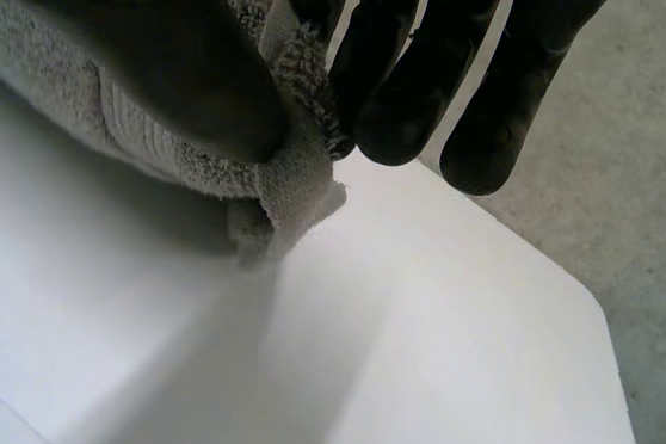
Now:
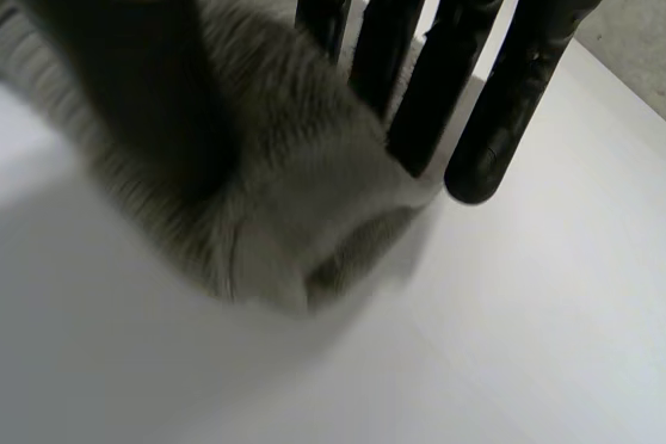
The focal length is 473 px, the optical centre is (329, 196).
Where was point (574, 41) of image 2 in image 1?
[434, 176]
